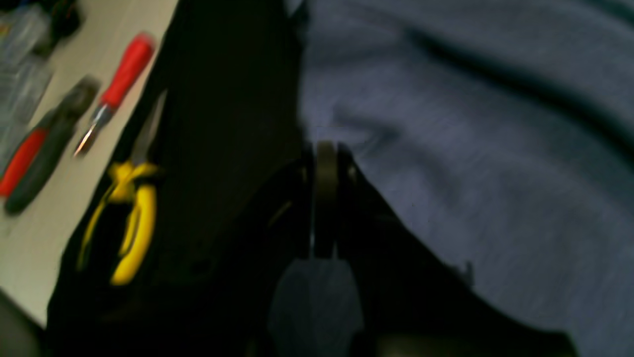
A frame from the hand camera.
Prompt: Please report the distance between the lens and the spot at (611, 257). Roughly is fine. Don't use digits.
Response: Thirteen centimetres

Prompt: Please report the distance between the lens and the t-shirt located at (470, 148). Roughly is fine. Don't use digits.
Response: Sixteen centimetres

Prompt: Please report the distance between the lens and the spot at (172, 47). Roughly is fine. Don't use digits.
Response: Twenty-seven centimetres

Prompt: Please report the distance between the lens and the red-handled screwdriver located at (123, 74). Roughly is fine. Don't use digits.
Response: Twenty-seven centimetres

